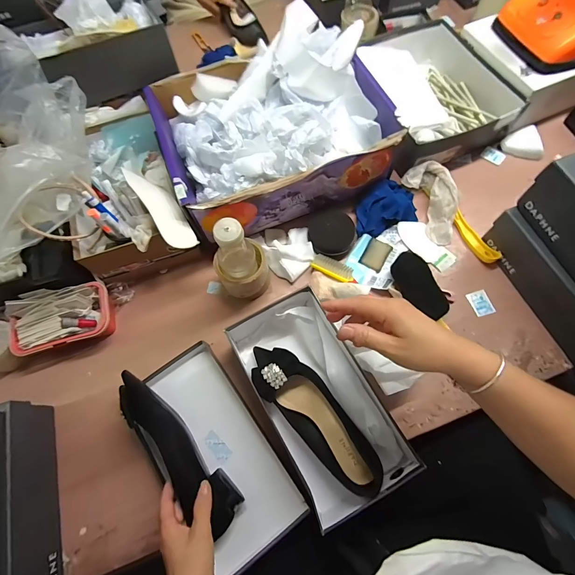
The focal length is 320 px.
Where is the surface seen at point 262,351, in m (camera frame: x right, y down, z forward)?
(-0.041, 0.108, 0.534)

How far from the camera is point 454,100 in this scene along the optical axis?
72.5cm

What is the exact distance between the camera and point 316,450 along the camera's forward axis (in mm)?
463

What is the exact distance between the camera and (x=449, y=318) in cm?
56.1

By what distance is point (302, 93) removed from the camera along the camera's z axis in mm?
606

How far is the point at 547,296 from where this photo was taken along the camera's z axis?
0.523 meters

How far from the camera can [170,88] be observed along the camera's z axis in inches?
24.54

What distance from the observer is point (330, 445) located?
47.0cm

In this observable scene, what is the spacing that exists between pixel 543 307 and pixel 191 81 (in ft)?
2.525

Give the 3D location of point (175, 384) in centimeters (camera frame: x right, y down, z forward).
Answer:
(-18.7, 16.2, 53.4)

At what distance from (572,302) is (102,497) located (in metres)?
0.784

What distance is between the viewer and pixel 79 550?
468 millimetres

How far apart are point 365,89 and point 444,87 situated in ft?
0.910

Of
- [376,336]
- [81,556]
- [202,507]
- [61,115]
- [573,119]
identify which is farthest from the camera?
[573,119]

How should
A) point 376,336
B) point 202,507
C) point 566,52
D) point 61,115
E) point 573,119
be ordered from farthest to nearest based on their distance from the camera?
point 573,119, point 566,52, point 61,115, point 202,507, point 376,336

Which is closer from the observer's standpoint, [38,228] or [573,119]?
[38,228]

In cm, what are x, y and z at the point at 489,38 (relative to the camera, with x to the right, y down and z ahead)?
(41.7, -51.4, 65.9)

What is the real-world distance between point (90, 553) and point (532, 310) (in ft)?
2.655

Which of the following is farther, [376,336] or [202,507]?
[202,507]

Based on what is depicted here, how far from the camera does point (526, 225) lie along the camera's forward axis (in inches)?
20.46

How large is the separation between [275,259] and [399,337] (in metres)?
0.338

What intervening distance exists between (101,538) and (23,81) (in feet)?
2.420

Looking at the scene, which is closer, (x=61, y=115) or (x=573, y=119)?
(x=61, y=115)
